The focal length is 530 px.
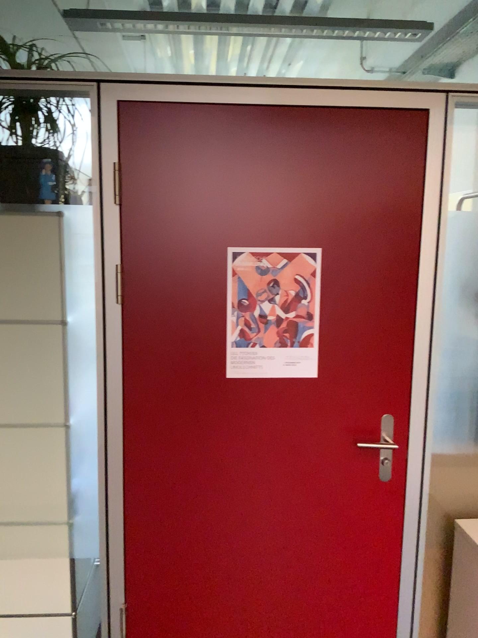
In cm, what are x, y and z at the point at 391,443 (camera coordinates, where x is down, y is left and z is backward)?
(44, -51, -178)

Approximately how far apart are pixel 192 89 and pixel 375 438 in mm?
1249

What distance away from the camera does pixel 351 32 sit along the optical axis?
258 cm

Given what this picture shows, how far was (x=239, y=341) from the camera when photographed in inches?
66.5

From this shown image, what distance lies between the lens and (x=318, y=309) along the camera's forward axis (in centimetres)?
170

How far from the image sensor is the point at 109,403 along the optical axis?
1.69 meters

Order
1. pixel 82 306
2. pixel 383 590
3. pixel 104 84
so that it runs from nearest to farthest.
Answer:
1. pixel 104 84
2. pixel 82 306
3. pixel 383 590

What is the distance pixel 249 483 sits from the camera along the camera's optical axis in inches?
69.1

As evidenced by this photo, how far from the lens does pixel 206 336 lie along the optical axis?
168 cm

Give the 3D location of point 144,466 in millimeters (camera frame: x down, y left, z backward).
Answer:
(500, 304, -1721)

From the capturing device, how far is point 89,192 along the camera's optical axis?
162cm

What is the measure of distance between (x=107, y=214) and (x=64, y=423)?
723mm

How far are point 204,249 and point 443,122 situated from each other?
84cm

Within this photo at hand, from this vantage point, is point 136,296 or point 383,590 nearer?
point 136,296

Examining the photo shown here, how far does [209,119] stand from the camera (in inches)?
62.6

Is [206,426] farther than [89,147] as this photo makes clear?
Yes

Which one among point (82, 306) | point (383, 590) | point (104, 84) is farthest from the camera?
point (383, 590)

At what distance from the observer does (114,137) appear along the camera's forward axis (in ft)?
5.19

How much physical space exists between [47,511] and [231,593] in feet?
2.27

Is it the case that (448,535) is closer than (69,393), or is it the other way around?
(69,393)

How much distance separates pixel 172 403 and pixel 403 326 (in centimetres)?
79

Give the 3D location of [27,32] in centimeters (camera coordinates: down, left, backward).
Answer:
(-136, 103, -258)

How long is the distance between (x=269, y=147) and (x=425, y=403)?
1.03 meters
